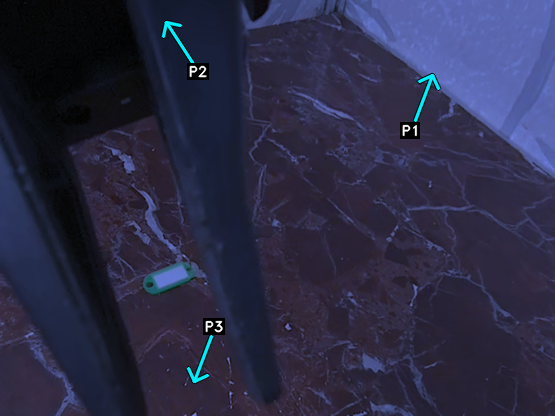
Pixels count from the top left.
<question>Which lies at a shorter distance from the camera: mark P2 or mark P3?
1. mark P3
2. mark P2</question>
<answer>2</answer>
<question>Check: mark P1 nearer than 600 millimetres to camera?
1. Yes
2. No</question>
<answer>2</answer>
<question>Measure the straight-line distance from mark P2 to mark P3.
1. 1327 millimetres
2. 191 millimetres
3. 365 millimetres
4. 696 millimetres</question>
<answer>3</answer>
